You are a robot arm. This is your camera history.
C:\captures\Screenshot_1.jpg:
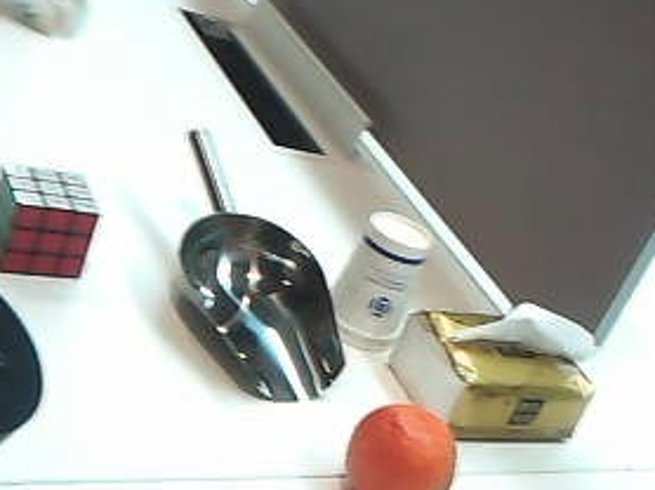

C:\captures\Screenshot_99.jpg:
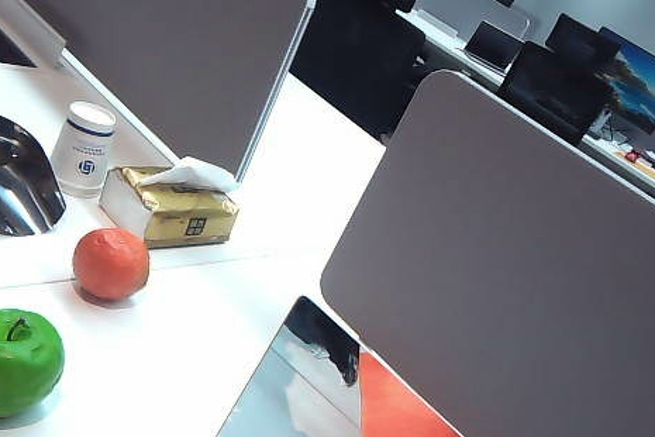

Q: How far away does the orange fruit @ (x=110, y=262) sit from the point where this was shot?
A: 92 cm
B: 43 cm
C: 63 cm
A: C
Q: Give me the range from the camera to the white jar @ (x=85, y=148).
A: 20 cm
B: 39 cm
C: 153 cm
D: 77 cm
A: D
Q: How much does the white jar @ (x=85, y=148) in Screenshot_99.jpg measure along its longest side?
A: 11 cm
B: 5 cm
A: A
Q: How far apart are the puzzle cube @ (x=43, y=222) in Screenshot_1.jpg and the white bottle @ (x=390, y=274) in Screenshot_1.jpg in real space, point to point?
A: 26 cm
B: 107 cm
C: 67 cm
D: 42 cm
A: A
